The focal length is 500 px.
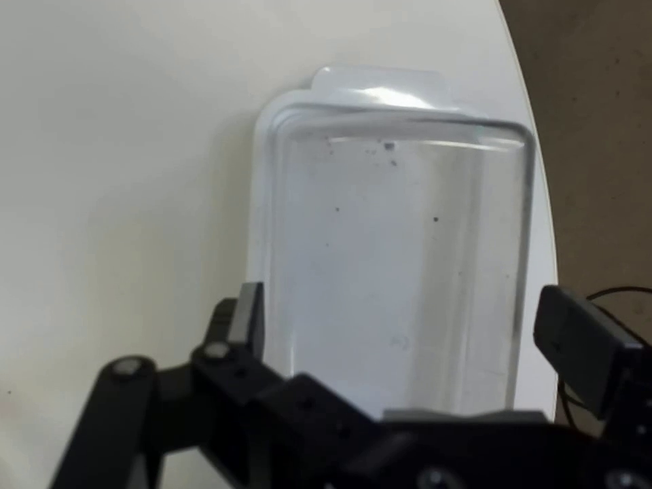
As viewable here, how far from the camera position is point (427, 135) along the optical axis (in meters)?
0.223

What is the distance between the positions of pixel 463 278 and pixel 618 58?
3.269ft

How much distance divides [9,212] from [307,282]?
0.460 feet

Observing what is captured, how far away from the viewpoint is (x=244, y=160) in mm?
226

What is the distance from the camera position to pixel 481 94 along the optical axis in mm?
226

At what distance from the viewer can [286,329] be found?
23.6 cm

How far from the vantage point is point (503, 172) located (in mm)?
229

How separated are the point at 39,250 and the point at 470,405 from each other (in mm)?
218

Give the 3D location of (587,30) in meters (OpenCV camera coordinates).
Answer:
(0.504, -0.414, 0.988)

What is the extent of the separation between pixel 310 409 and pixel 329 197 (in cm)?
14.6

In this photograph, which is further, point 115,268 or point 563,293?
point 115,268

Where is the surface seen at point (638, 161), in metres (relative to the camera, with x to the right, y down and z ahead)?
(0.645, -0.171, 1.058)

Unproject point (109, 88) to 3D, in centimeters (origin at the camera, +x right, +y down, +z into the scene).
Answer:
(-9.5, -6.9, 21.6)

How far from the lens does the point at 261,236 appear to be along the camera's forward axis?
0.727 feet

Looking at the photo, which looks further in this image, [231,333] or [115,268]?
[115,268]

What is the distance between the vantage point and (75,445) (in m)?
0.085

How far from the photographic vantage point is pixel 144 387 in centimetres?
10.0

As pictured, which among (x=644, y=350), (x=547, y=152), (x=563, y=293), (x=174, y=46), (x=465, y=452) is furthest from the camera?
(x=547, y=152)

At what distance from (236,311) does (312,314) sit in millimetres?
100

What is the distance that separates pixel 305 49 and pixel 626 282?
1.138 metres

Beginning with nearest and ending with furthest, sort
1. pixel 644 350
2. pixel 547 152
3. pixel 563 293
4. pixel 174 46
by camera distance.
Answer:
pixel 644 350 → pixel 563 293 → pixel 174 46 → pixel 547 152

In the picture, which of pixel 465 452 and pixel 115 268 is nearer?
pixel 465 452

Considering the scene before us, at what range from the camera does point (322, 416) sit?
0.088 meters
